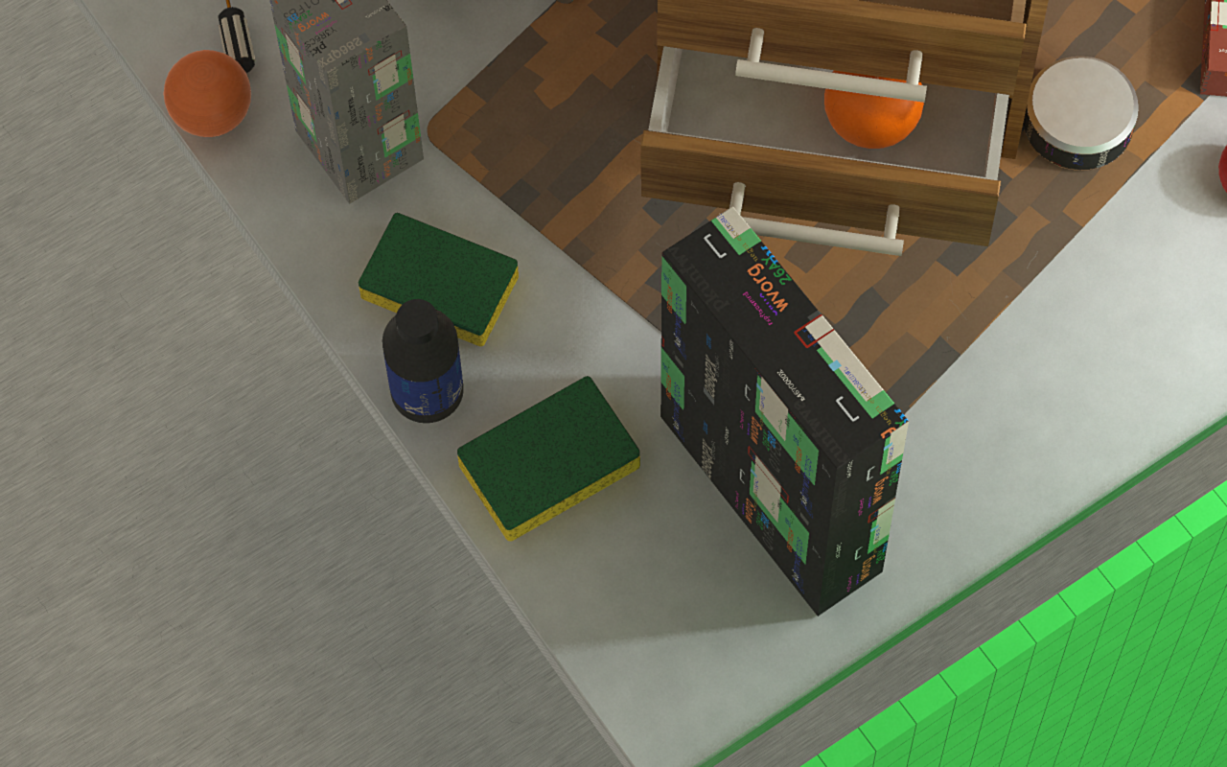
Prompt: the sponge near x=548, y=458 further than 6 feet from cam
Answer yes or no.
Response: yes

Prompt: please estimate depth for the screwdriver near x=236, y=36
Measure in feet.
Response: 8.8

Prompt: Check whether the distance from the camera to the box near x=350, y=88 is below 4 feet. Answer yes or no.
Response: no

Prompt: Is the spot at x=910, y=148 out past 10 feet from the camera? Answer yes or no.
Response: no

Prompt: What's the depth to the spot at x=552, y=515? Measure in feet.
Response: 8.3

Prompt: farther from camera: the spot at x=236, y=37 or the spot at x=926, y=19?
Response: spot at x=236, y=37

Prompt: Is the gap between the camera and the spot at x=1022, y=124 smaller than 5 feet? Answer yes or no.
Response: no

